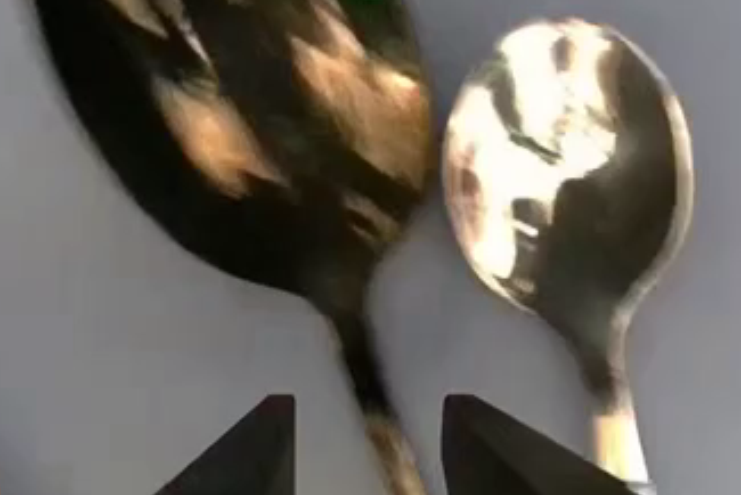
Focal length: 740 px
[request] In the eye-in-hand camera, how far vertically is the shiny silver spoon @ x=564, y=165 from the gripper's approach line?
[reply] up 3.9cm
[request] In the eye-in-hand camera, how far vertically is the dark bronze-toned spoon @ x=245, y=83 from the gripper's approach line?
[reply] up 4.9cm
[request] Would the gripper have to move left or right to meet the dark bronze-toned spoon @ x=245, y=83?
[reply] left
[request] how much left or right till im lined up with the shiny silver spoon @ x=564, y=165
[reply] right 2.3cm
[request] I want to know how far the shiny silver spoon @ x=564, y=165 is from the camera.
[reply] approx. 9.2cm
[request] Camera-to-dark bronze-toned spoon @ x=245, y=83 range?
[reply] approx. 8.8cm
